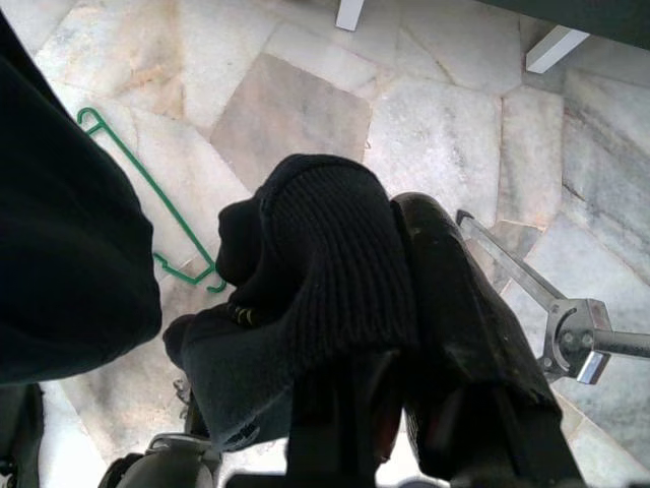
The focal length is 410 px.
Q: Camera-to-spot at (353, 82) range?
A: Approximately 0.784 metres
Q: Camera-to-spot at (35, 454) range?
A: Approximately 0.588 metres
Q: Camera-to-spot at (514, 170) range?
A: Approximately 0.808 metres
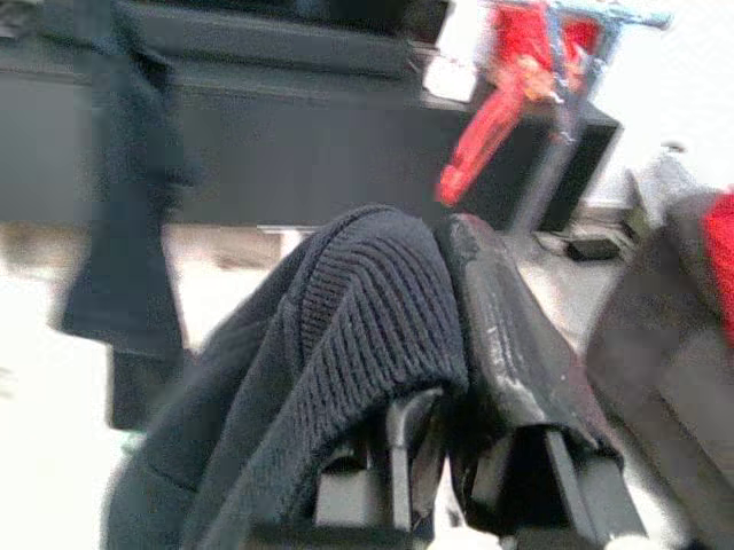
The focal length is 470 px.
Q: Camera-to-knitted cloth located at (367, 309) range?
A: Approximately 0.062 metres
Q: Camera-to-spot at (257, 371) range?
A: Approximately 0.088 metres
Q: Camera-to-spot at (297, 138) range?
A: Approximately 0.963 metres
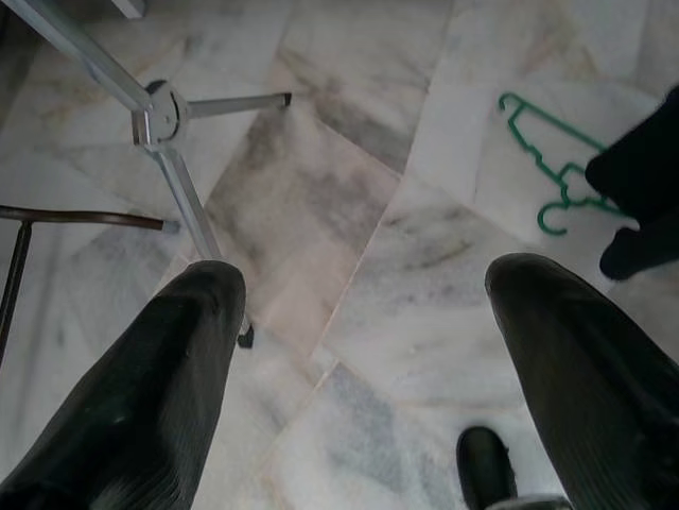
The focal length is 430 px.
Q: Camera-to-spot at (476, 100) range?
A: Approximately 0.735 metres
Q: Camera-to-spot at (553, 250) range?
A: Approximately 0.644 metres
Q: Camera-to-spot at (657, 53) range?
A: Approximately 0.701 metres
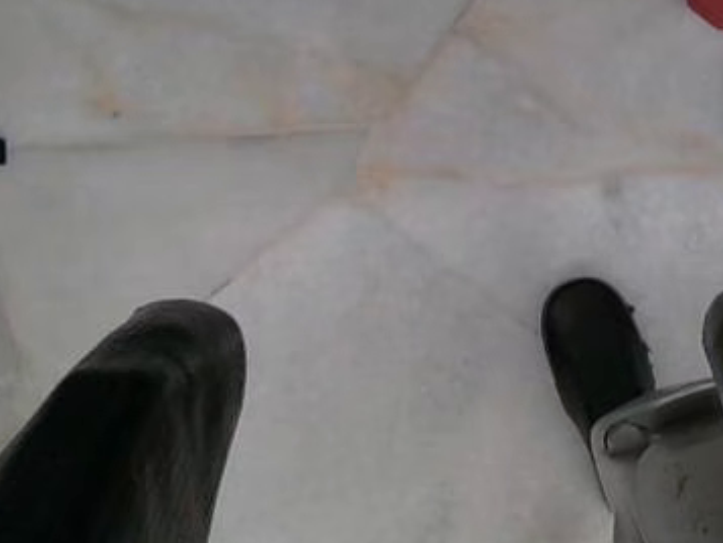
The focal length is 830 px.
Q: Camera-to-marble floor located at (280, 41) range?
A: Approximately 0.650 metres
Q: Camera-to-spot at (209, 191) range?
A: Approximately 0.664 metres
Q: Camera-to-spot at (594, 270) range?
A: Approximately 0.616 metres
